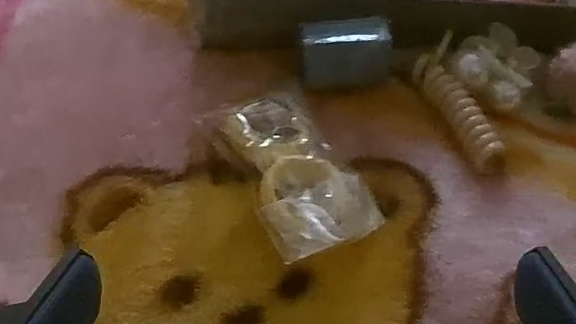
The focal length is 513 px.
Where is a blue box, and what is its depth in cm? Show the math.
Pixel: (345, 51)
Endpoints: (299, 58), (393, 49)
Size in pixels = √((393 - 299)² + (58 - 49)²) = 94 px
Actual size ≈ 4.4 cm
Depth = focal length × actual size / size in pixels = 513 × 4.4 / 94 = 24.0 cm
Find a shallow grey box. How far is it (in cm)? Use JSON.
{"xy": [437, 24], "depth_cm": 25.2}
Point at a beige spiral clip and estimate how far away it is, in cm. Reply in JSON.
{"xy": [466, 114], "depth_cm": 23.0}
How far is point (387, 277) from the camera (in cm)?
18.7
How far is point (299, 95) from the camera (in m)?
0.242
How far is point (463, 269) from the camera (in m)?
0.191
